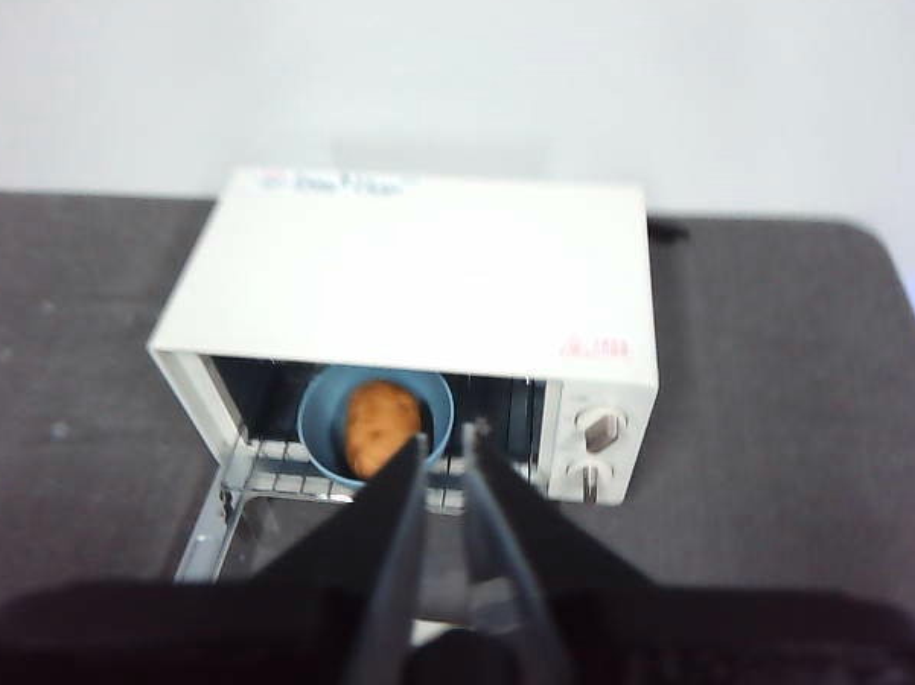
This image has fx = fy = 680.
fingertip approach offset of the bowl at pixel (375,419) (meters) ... 0.333
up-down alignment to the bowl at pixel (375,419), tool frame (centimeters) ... down 18.3
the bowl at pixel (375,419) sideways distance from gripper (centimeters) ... left 5.6
